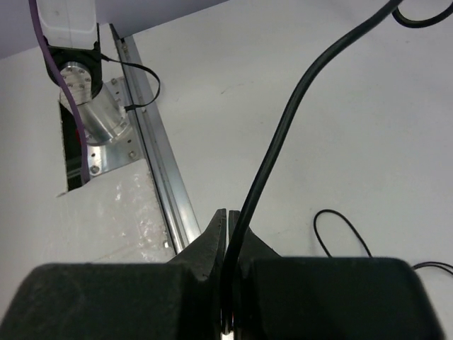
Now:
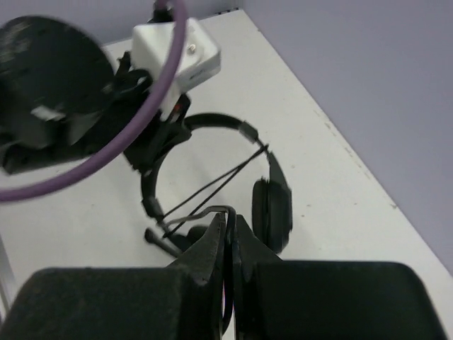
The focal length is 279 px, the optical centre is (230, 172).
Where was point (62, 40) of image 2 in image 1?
moved
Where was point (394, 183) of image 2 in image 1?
out of view
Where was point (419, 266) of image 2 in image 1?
out of view
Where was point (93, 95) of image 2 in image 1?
moved
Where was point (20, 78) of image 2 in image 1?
moved
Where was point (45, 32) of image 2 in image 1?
moved
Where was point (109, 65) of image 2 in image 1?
moved
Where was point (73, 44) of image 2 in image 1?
moved
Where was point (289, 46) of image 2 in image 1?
out of view
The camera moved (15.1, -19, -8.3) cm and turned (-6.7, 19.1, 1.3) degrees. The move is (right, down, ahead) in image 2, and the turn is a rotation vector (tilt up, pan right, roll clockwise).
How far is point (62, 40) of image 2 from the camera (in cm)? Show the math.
Same point in image 1: it moved, so can't triangulate
Estimated depth ≈ 14.2 cm
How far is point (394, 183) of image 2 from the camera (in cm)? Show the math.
Same point in image 1: out of view, so can't triangulate
Estimated depth ≈ 58.9 cm
